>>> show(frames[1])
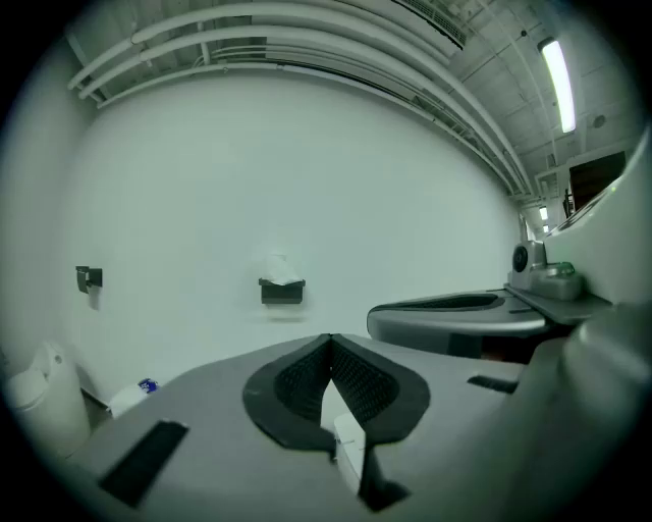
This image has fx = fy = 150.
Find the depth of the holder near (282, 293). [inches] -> Approx. 24 in
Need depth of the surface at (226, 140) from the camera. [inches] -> Approx. 23 in
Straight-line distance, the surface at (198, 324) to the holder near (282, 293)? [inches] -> Approx. 16 in
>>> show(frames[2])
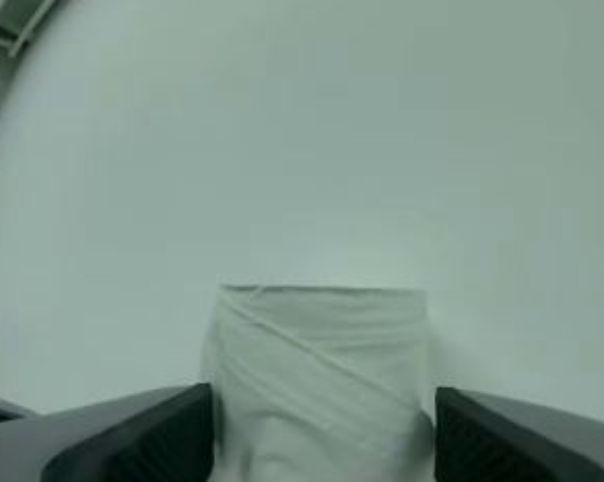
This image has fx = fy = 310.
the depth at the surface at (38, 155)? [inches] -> Approx. 21 in
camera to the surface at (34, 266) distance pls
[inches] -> Approx. 17 in
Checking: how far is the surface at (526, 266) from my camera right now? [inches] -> Approx. 5 in
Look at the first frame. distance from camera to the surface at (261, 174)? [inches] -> Approx. 24 in
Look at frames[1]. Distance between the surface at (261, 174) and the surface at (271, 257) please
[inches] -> Approx. 16 in
